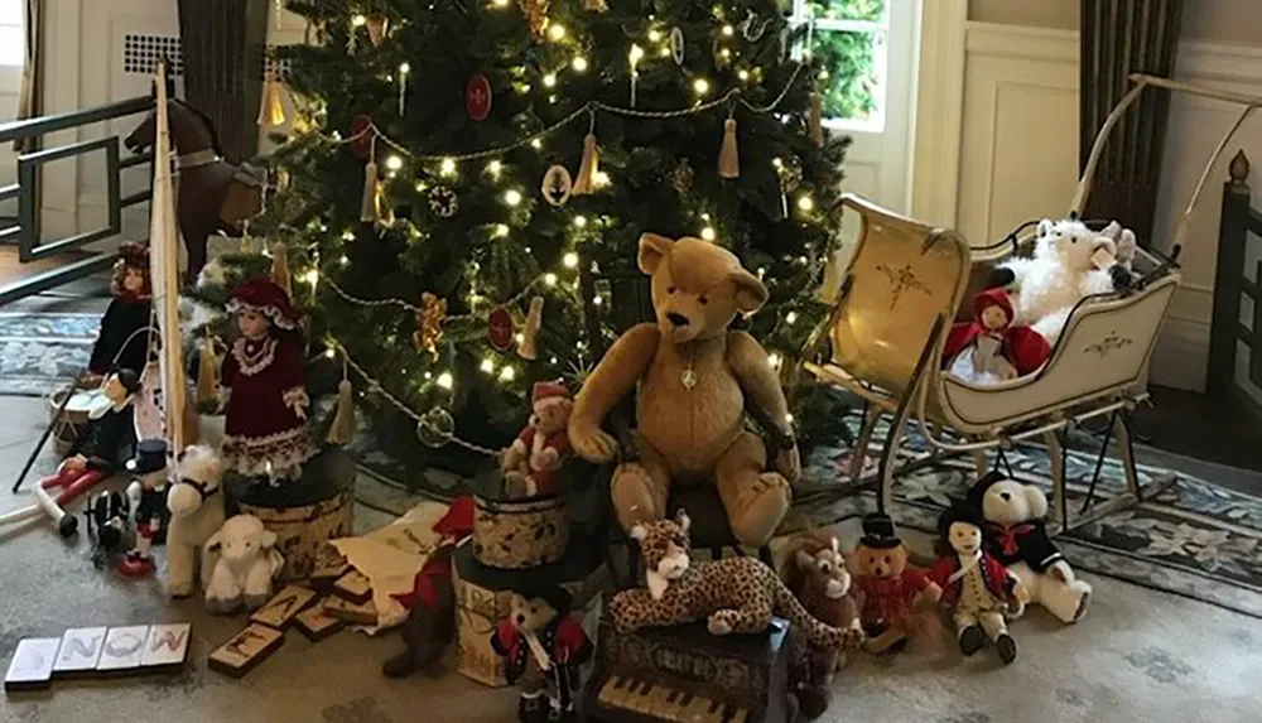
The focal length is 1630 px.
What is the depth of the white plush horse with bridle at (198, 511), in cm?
313.1
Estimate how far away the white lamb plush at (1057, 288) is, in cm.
359.6
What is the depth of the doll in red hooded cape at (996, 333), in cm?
348.6
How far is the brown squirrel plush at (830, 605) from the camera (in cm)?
286.1
